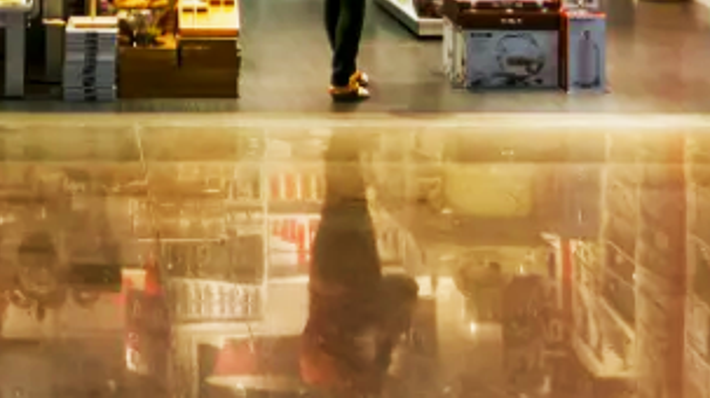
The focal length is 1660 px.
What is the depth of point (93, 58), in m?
7.648
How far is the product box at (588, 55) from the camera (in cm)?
798.0
